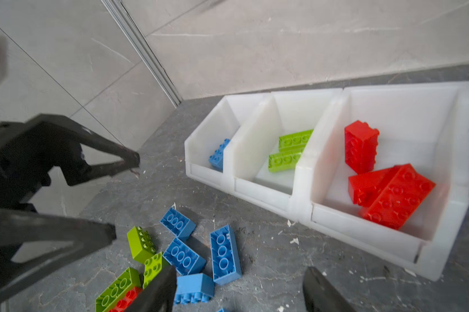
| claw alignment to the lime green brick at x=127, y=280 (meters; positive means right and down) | [-0.172, +0.192] |
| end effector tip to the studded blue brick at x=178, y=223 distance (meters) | 0.253 |
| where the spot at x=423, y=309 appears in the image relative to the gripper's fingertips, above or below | below |
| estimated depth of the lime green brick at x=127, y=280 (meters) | 0.292 |
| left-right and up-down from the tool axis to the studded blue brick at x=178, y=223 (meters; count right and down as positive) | [-0.103, +0.138] |
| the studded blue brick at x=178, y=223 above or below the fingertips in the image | above |
